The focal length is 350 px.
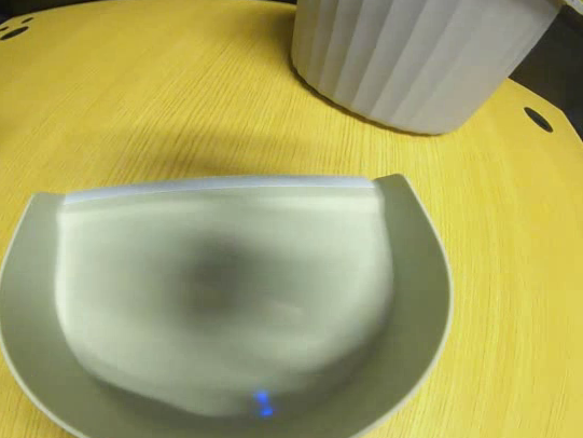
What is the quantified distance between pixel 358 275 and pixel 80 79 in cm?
33.7

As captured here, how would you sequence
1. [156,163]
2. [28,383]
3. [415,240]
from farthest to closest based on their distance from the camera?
[156,163]
[415,240]
[28,383]

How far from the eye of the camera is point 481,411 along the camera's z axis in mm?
174

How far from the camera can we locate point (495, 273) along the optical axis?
238 millimetres

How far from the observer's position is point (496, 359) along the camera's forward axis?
19.8 centimetres

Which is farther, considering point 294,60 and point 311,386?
point 294,60

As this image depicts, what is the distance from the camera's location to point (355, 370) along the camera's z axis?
0.466 feet

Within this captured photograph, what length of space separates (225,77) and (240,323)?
0.266m

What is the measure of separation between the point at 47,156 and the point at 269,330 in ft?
0.739

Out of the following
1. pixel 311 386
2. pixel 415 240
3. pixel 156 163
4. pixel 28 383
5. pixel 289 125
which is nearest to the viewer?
pixel 28 383

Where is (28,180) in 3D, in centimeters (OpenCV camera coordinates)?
(-19.1, -4.5, 20.3)

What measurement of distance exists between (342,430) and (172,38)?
450 millimetres

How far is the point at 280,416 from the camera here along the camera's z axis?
12.6 cm

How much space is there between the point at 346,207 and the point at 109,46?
1.200 feet

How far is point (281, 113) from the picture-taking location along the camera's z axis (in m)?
0.285

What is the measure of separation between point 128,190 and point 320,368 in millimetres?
141

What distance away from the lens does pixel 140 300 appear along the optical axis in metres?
0.149

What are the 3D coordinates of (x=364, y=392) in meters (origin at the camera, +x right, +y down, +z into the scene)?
(0.034, 0.079, 0.125)

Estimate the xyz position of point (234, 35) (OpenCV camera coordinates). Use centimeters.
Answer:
(-5.4, -26.5, 37.0)

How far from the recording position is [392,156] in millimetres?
282

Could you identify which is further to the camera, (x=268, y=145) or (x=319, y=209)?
(x=268, y=145)

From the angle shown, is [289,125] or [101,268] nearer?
[101,268]

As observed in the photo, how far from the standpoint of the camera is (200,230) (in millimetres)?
170
